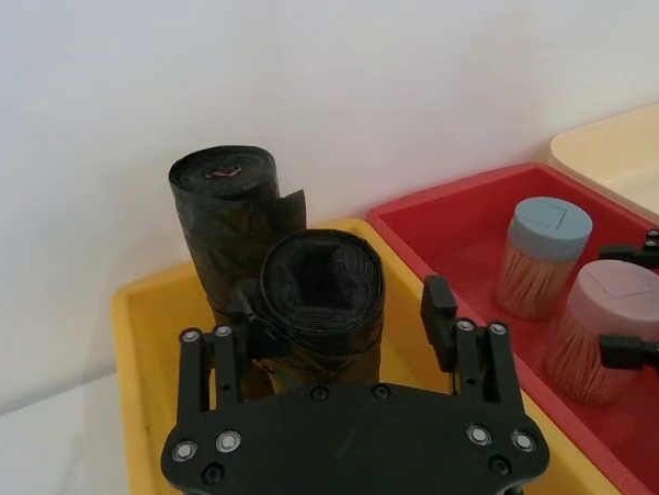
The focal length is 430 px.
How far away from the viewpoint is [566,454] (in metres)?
0.185

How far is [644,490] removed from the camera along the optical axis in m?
0.174

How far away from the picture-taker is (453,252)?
0.400 meters

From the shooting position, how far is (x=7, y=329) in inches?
10.42

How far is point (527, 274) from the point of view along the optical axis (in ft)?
1.012

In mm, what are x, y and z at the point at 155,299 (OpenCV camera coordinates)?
(-115, 34, 283)

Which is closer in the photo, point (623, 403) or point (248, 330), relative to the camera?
point (248, 330)

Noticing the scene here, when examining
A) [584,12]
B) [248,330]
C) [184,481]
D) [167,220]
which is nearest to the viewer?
[184,481]

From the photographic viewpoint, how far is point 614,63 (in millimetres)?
402

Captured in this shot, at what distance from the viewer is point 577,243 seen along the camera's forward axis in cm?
28.6

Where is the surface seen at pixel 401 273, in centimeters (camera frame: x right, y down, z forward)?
(4.7, 1.7, 28.1)

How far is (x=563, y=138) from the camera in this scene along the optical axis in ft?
1.349

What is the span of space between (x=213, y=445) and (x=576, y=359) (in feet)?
0.791

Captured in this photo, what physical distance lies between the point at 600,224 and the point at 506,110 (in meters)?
0.121

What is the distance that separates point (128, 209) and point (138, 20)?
0.338 ft

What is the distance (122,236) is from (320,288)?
0.166 metres

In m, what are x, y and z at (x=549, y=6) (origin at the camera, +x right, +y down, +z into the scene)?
(0.169, -0.185, 0.328)

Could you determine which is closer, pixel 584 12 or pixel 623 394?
pixel 623 394

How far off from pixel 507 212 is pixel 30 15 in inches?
14.74

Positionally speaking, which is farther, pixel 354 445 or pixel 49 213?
pixel 49 213

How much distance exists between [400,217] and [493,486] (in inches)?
10.53

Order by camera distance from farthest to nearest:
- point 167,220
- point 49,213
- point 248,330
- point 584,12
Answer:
point 584,12
point 167,220
point 49,213
point 248,330

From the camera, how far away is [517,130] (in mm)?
386
